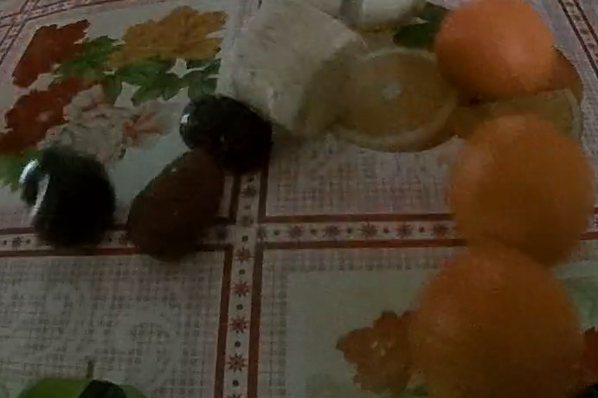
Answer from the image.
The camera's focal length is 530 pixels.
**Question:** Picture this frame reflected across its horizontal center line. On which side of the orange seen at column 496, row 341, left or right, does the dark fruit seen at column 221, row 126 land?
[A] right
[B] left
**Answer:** [B]

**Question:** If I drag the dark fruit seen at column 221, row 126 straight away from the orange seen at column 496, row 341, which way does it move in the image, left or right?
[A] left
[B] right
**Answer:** [A]

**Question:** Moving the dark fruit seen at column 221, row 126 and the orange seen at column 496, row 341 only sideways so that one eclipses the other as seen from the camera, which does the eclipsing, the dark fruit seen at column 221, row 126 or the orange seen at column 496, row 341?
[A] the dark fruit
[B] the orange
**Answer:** [B]

